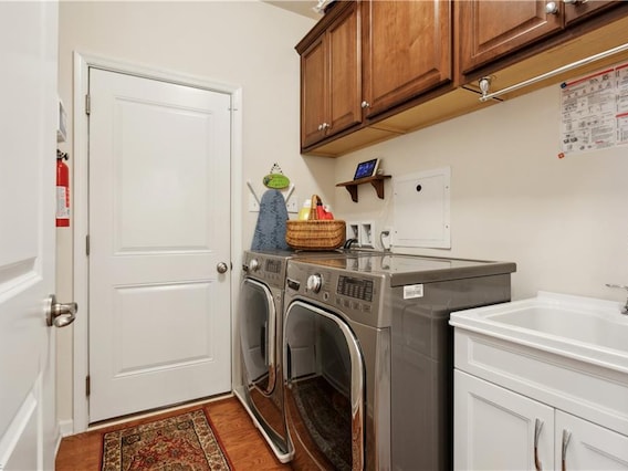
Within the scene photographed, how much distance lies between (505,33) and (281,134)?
5.41 feet

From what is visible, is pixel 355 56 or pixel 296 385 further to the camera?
pixel 355 56

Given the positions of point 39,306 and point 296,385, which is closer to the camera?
point 39,306

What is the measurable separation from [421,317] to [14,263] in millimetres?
1024

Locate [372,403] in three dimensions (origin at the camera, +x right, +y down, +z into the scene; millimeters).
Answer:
(176, 506, 1021)

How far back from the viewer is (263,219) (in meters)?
2.40

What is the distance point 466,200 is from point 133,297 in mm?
1995

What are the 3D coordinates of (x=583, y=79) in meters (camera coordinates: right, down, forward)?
(1.01, -0.59, 1.26)

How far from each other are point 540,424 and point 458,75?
1222 millimetres

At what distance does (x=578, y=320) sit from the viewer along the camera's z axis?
48.3 inches

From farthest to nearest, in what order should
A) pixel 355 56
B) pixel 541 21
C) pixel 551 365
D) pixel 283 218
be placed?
pixel 283 218
pixel 355 56
pixel 541 21
pixel 551 365

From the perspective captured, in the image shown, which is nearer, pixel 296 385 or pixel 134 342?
pixel 296 385

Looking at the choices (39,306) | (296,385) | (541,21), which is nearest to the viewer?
(39,306)

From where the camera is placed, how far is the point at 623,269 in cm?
118

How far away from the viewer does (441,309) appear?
45.8 inches

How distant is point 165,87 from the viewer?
7.11ft

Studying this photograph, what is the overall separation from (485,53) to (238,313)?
79.0 inches

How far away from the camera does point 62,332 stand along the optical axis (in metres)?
1.91

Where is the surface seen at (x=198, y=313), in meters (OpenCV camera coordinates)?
(-0.76, 0.52, 2.25)

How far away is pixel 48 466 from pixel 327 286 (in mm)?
867

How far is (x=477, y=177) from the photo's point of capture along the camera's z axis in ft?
5.46

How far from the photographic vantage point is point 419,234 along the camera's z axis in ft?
6.49

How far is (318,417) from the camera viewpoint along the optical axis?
133 centimetres
